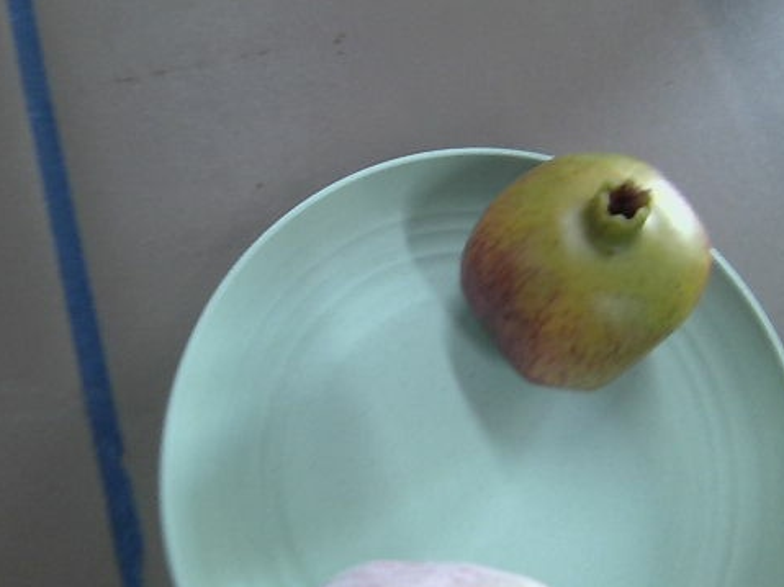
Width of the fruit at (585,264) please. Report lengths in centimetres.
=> To grasp the fruit at (585,264), the gripper must open about 7.4 centimeters.
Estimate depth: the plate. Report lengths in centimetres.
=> The distance between the camera and the plate comes out to 27.7 centimeters.
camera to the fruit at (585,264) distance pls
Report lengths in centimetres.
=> Measured from the camera, the fruit at (585,264) is 22.7 centimeters away.
